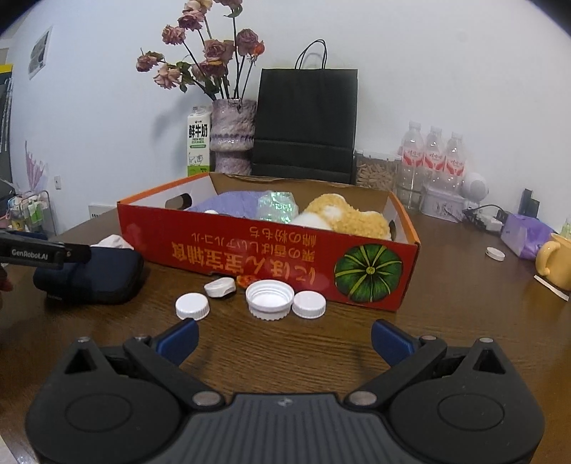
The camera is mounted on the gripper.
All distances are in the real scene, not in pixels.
What's the spatial distance between the spot at pixel 239,329 and the spot at pixel 179,43? Answer: Estimated: 0.759 metres.
What distance is the spot at pixel 254,371 from the camera at? Answer: Estimated at 0.173 metres.
Compute the depth of the spot at pixel 261,91 in camera coordinates. Answer: Approximately 0.591 metres.
In this image, which is closer: the spot at pixel 466,357 or the spot at pixel 239,329? Answer: The spot at pixel 466,357, I think.
Tell me the distance from the camera to the spot at pixel 179,43. Answer: Maybe 0.507 metres.
Say the depth of the spot at pixel 349,323. Answer: The camera is 0.224 metres from the spot at pixel 349,323.
Compute the depth of the spot at pixel 240,44 in camera coordinates. Answer: The spot at pixel 240,44 sits about 0.479 metres away.
